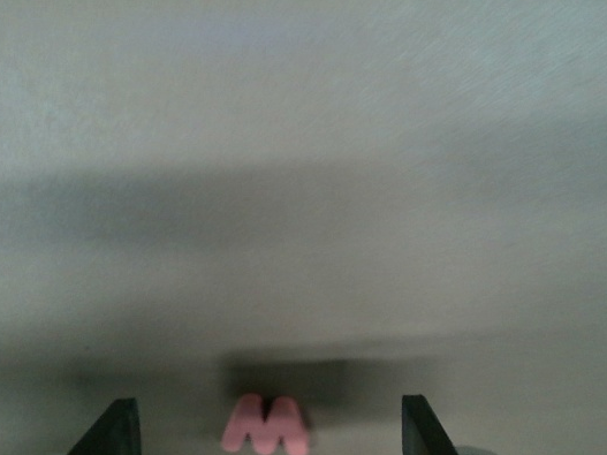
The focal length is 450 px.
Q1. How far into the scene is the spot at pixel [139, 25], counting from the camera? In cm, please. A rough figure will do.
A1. 16 centimeters

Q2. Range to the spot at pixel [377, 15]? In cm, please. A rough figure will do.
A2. 15 centimeters

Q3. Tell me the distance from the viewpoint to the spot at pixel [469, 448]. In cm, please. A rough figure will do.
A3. 19 centimeters

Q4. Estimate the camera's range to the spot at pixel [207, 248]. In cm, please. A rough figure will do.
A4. 17 centimeters

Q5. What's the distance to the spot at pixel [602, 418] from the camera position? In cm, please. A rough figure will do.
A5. 18 centimeters

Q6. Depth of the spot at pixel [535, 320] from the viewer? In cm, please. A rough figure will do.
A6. 17 centimeters

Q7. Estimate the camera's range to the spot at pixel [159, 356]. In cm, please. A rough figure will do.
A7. 18 centimeters

